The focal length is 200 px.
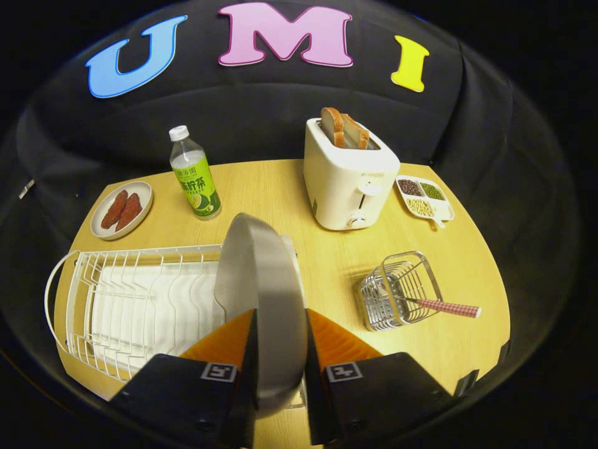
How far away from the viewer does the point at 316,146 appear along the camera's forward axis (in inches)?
11.74

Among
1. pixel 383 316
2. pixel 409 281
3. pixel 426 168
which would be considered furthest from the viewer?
pixel 426 168

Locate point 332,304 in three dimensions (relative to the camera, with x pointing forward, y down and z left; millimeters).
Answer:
(276, 132, -52)

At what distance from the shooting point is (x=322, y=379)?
0.058 meters

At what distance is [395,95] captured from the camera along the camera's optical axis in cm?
45.1

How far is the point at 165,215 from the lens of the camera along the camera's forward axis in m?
0.366

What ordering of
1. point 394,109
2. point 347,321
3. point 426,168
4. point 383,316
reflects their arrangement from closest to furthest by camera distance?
point 383,316 → point 347,321 → point 394,109 → point 426,168

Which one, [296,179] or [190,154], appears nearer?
[190,154]

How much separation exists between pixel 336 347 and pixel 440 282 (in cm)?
32.8

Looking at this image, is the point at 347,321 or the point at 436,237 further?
the point at 436,237

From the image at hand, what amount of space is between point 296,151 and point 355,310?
0.499 meters

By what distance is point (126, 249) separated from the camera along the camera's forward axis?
29.9 centimetres

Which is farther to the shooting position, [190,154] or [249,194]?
[249,194]

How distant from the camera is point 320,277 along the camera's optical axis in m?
0.305

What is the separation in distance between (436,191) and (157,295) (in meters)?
0.672

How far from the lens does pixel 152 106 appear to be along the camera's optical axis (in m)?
0.326

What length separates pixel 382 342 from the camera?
23.1 centimetres

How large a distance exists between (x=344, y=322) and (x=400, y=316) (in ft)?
0.310

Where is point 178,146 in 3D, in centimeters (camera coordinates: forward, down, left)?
(24.2, -13.4, 17.4)

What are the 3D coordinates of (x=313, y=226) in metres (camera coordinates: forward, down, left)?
(0.371, 0.004, -0.027)

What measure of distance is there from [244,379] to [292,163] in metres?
0.511

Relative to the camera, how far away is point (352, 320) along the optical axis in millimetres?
257

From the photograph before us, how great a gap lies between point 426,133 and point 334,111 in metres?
0.591
